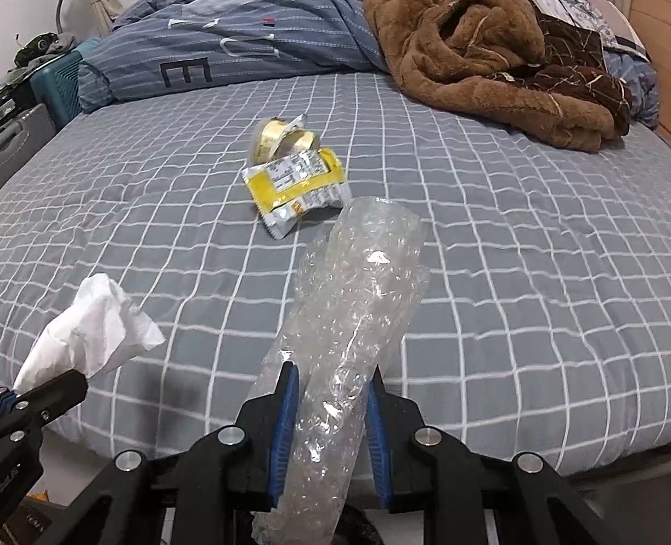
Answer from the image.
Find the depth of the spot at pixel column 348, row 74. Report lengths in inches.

~31.1 inches

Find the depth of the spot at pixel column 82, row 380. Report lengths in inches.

~5.4 inches

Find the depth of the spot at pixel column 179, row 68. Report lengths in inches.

~29.5 inches

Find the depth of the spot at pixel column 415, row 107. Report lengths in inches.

~24.9 inches

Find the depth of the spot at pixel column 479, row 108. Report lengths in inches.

~21.9 inches

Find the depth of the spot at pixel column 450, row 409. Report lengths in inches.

~9.0 inches

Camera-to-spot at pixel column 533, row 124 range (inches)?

~19.9 inches

